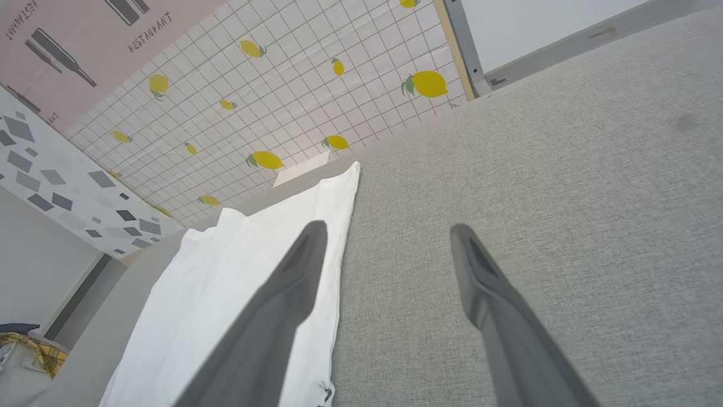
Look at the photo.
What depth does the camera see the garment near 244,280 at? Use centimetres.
approximately 36.1 cm
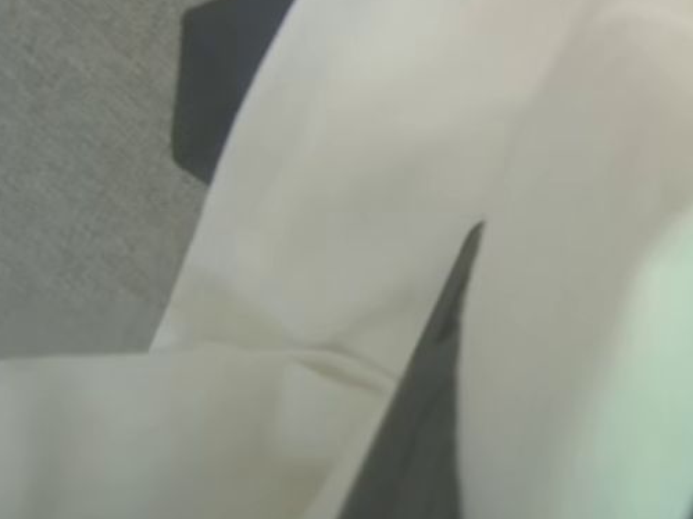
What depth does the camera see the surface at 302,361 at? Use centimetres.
approximately 15.0 cm
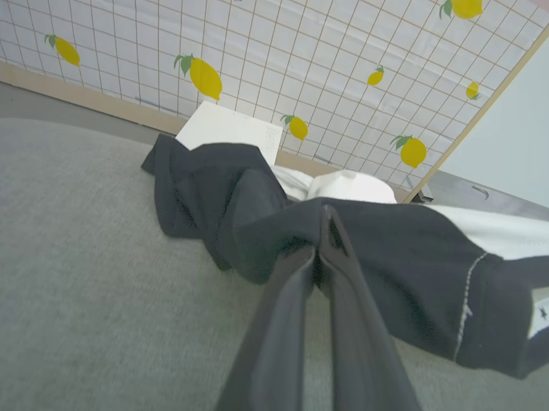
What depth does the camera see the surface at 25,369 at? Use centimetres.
approximately 14.7 cm
